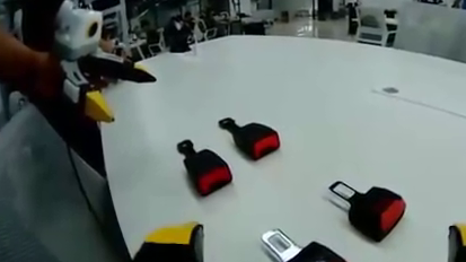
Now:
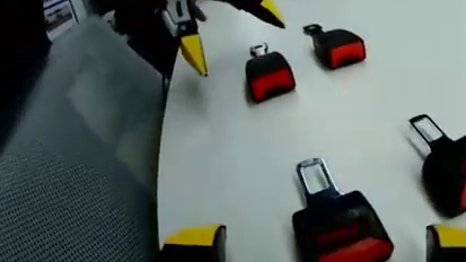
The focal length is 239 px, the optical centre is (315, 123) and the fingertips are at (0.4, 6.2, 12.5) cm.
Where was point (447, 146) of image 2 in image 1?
[361, 198]
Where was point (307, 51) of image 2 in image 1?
[229, 145]
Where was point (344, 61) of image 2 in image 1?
[264, 151]
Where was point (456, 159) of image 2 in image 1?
[370, 205]
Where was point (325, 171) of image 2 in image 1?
[283, 236]
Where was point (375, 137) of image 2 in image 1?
[307, 205]
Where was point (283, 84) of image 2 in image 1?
[223, 178]
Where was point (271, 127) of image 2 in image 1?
[224, 214]
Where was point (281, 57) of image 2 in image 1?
[214, 154]
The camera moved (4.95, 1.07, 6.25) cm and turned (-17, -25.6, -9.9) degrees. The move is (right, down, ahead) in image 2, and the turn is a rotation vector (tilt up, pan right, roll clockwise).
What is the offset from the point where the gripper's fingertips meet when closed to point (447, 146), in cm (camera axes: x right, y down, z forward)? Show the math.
Same point in image 1: (361, 198)
Lens distortion: too large to triangulate
Estimated depth ≈ 14.9 cm
Right of the camera ≈ 9.2 cm
Down from the camera ≈ 1.6 cm
Offset = (right, down, depth) − fingertips = (9.2, 1.6, 14.9) − (0.4, 6.2, 12.5) = (8.8, -4.6, 2.4) cm
Between the fingers? no
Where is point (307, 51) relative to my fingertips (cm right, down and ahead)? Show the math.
Same point in image 1: (229, 145)
Lens distortion: too large to triangulate
Estimated depth ≈ 32.9 cm
Right of the camera ≈ -1.2 cm
Down from the camera ≈ -10.3 cm
Offset = (right, down, depth) − fingertips = (-1.2, -10.3, 32.9) − (0.4, 6.2, 12.5) = (-1.6, -16.5, 20.4) cm
Between the fingers? no
